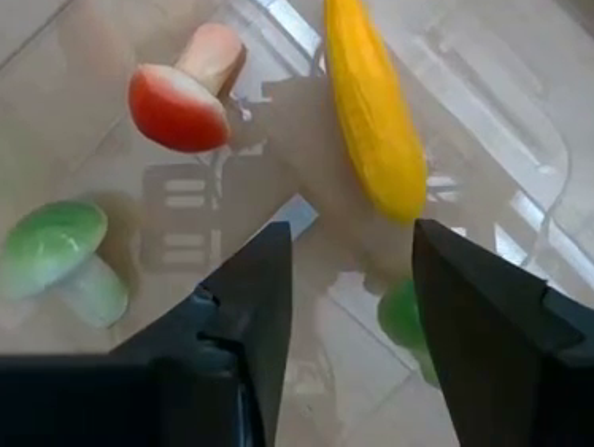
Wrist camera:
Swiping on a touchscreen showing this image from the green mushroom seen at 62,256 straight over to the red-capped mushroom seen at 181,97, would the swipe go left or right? right
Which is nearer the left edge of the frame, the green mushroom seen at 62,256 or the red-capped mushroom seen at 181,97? the green mushroom
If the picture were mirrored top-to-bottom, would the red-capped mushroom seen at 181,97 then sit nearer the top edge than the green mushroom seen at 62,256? no
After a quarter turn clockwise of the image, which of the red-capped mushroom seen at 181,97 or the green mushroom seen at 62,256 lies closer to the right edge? the red-capped mushroom
